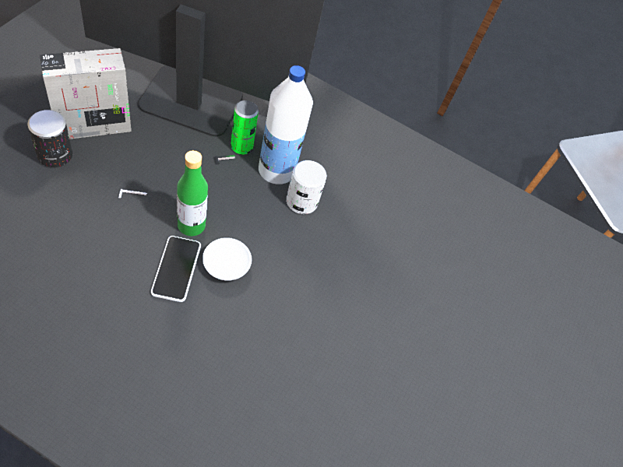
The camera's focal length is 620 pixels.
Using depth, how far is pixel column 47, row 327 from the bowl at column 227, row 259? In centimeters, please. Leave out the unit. 37
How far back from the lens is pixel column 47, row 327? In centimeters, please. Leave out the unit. 118
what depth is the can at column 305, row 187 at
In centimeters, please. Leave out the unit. 133
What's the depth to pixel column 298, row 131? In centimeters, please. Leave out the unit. 131
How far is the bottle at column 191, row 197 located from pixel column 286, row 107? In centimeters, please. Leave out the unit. 26
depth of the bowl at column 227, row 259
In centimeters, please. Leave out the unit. 132
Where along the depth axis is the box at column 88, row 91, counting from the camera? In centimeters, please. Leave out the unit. 131
